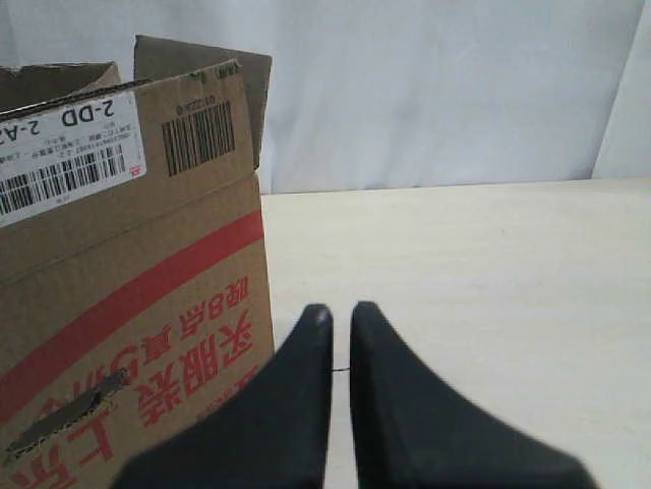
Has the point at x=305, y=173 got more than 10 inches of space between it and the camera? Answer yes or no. Yes.
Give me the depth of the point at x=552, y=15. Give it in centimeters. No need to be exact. It's about 59 centimeters away.
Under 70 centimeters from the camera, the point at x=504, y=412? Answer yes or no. Yes.
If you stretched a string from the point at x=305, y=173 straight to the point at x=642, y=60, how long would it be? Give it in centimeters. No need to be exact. Around 44 centimeters, point to point.
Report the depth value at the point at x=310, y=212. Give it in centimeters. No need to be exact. 64 centimeters or so.
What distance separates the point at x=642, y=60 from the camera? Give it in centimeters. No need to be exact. Estimated at 62 centimeters.
